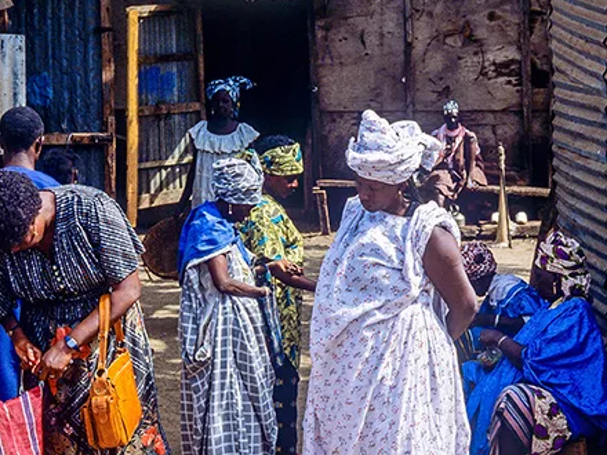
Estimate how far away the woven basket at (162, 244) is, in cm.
894.5
